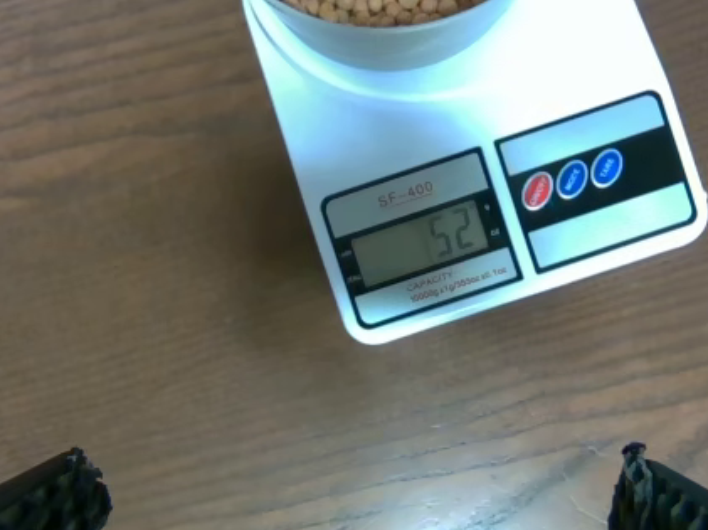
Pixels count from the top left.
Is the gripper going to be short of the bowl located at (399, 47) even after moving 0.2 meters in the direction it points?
no
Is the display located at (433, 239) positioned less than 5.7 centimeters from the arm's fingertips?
no
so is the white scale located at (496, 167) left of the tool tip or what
no
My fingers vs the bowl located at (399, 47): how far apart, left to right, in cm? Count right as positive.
+1.4
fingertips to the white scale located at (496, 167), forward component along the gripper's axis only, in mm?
147
